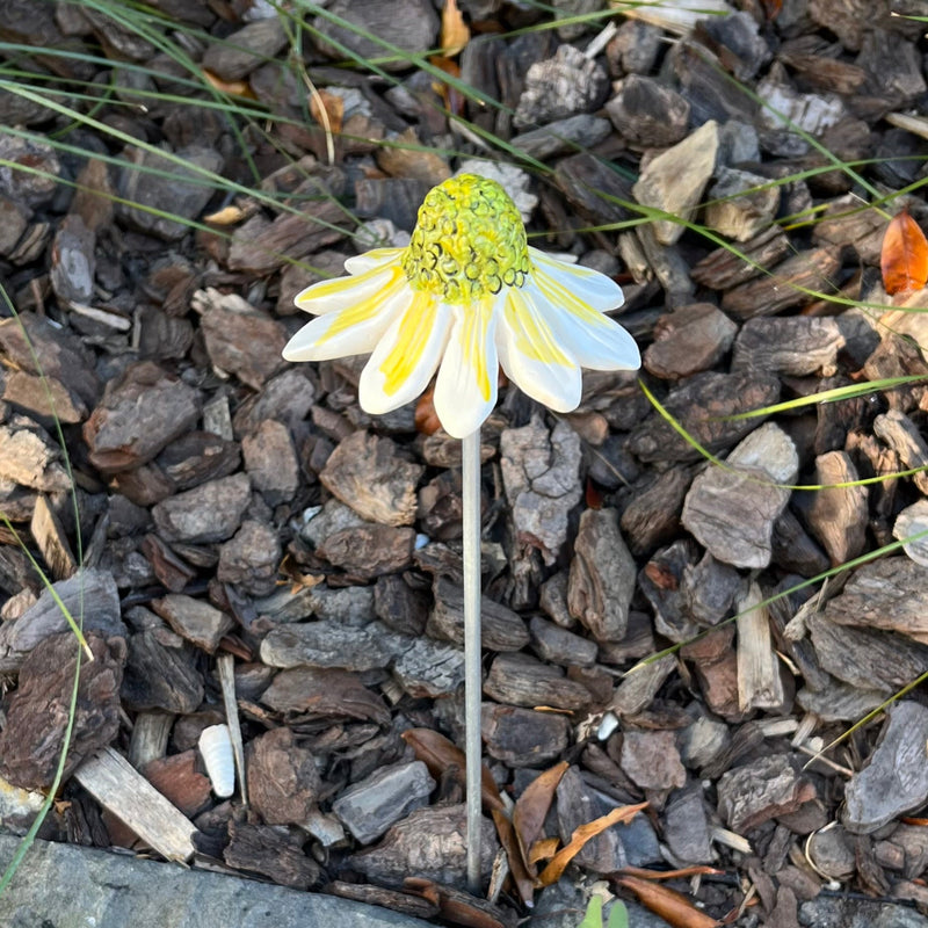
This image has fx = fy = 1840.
**Is the thin metal rod nearer to the camera than the pine bark piece at column 704, row 415, or the other way round?
(a) the pine bark piece (b) the thin metal rod**
b

**Width across the ceramic flower at column 464, row 313, please.
(a) 9 centimeters (b) 27 centimeters (c) 15 centimeters**
a

**will need to grip the pine bark piece at column 704, row 415, how wide is it
(a) 4 centimeters (b) 9 centimeters (c) 3 centimeters (d) 6 centimeters**
c

**From this photo, how wide is the yellow textured cone center?
(a) 2 centimeters (b) 3 centimeters**
b

**How far does the dark brown bark piece at column 426, row 848 extend at its longest?
(a) 3 centimeters (b) 2 centimeters (c) 5 centimeters (d) 1 centimeter**
c

